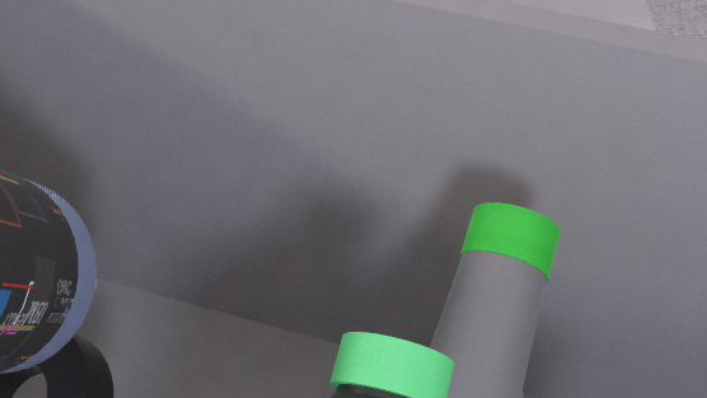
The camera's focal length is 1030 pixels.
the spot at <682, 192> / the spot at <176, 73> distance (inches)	7.8
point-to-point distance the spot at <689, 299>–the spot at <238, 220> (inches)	7.8
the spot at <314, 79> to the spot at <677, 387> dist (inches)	8.4
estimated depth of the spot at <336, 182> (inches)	16.8
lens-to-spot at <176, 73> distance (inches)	16.1
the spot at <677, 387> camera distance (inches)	17.8
